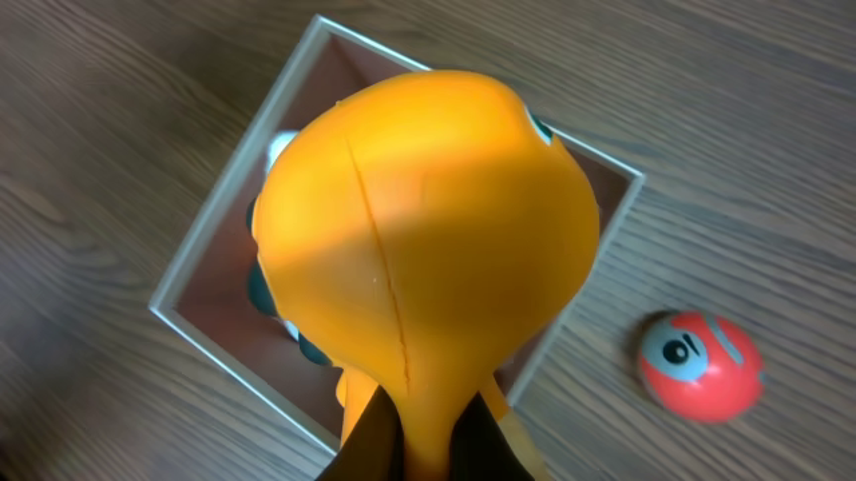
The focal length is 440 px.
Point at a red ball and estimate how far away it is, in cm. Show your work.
Pixel: (700, 356)
Endpoints: (685, 417), (718, 317)
Span in pixels = sqrt((718 - 685)**2 + (417 - 317)**2) = 105 px
Real span ~ 5.8 cm
Distance = focal length * real span / span in pixels = 440 * 5.8 / 105 = 24.3 cm
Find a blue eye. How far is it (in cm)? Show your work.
Pixel: (673, 346)
Endpoints: (660, 372), (691, 333)
Span in pixels = sqrt((691 - 660)**2 + (372 - 333)**2) = 50 px
Real span ~ 2.7 cm
Distance = focal length * real span / span in pixels = 440 * 2.7 / 50 = 23.8 cm
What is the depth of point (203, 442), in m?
0.328
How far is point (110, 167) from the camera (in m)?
0.371
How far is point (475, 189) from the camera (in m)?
0.073
